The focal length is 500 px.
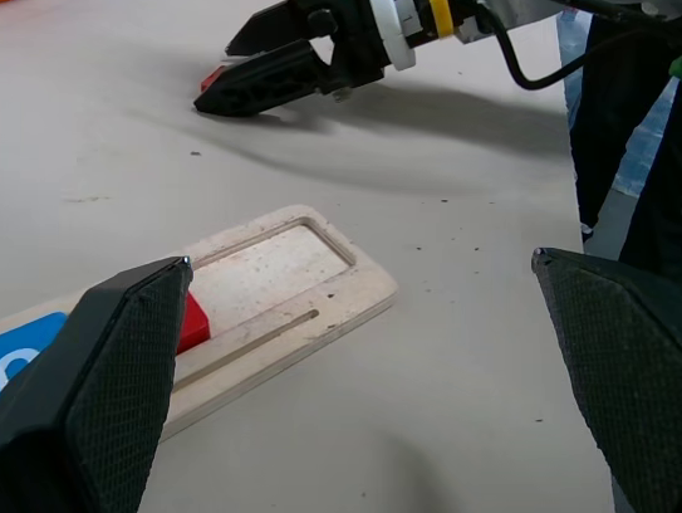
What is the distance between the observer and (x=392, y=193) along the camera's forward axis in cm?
23.1

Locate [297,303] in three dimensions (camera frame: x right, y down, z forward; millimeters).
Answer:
(-15, 16, 171)

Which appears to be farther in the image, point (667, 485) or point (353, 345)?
point (353, 345)

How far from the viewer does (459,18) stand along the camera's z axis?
253 millimetres

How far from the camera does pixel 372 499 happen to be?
0.13 meters

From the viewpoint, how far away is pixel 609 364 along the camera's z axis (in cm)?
8.0

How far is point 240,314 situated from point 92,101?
7.06 inches

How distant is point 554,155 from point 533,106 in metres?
0.06

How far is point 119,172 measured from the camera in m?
0.22

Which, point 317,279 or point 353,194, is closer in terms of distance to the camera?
point 317,279

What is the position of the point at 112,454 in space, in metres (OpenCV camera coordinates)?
(-0.031, 0.027, 0.065)

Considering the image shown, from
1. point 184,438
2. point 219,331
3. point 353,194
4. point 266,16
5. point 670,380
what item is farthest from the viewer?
point 266,16

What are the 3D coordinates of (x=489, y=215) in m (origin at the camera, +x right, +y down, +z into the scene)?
(0.067, -0.019, 0.225)

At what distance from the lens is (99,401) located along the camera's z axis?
2.47 inches

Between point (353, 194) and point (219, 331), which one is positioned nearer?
point (219, 331)

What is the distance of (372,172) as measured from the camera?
0.793ft

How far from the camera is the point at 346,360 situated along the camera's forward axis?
0.16m

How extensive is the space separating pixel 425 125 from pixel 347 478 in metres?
0.21

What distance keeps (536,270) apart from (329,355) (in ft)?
0.25

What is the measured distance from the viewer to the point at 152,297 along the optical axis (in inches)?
3.26

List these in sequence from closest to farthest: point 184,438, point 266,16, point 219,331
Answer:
1. point 184,438
2. point 219,331
3. point 266,16

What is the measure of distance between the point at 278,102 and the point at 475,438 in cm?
19.4

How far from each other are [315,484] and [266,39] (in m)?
0.24
